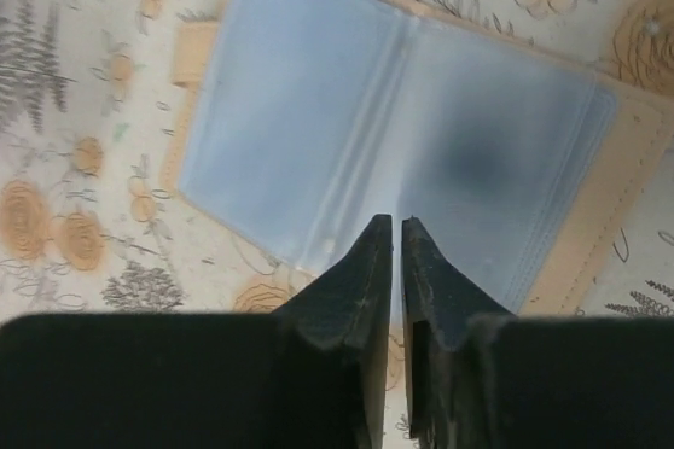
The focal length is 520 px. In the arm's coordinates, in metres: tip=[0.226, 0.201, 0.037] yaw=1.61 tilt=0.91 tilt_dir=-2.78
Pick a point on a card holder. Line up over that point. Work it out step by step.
Card holder: at (370, 110)
Where the gripper would land: (429, 217)
Error right in the image ≈ -0.017 m
Error up in the image ≈ 0.036 m
Image right, in the arm's axes = (cos(yaw), sin(yaw)) = (cos(1.61), sin(1.61)) = (-0.039, 0.999)
Image up, in the arm's axes = (-sin(yaw), cos(yaw)) = (-0.999, -0.039)
Move = error right × image right + error up × image up = -0.017 × (-0.039, 0.999) + 0.036 × (-0.999, -0.039) = (-0.035, -0.018) m
Target = tip + move = (0.226, 0.201) + (-0.035, -0.018) = (0.191, 0.183) m
Length of the move = √((-0.035)² + (-0.018)²) = 0.039 m
Lined up before the move (within 0.02 m)? 0.039 ≥ 0.02, so no
